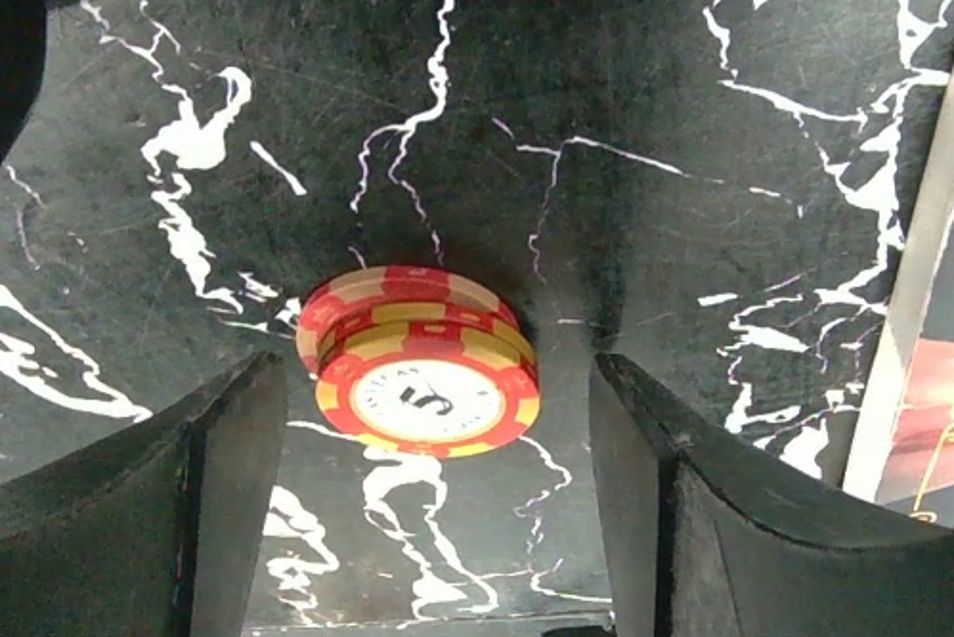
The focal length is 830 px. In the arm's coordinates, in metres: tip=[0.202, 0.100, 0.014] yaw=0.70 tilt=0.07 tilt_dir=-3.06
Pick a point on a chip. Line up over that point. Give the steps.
Chip: pixel (425, 389)
Where the gripper would land: (432, 372)
Error right in the image ~ 0.000 m
Error up in the image ~ 0.003 m
Image right, in the arm's axes = (cos(yaw), sin(yaw)) = (cos(0.70), sin(0.70)) = (0.765, 0.644)
Image up, in the arm's axes = (-sin(yaw), cos(yaw)) = (-0.644, 0.765)
Move = error right * image right + error up * image up = 0.000 * (0.765, 0.644) + 0.003 * (-0.644, 0.765) = (-0.002, 0.002) m
New position = tip + move = (0.202, 0.100) + (-0.002, 0.002) = (0.200, 0.102) m
Distance to move = sqrt((-0.002)**2 + 0.002**2) = 0.003 m
Lined up to begin with (within 0.02 m)? 0.003 < 0.02, so yes
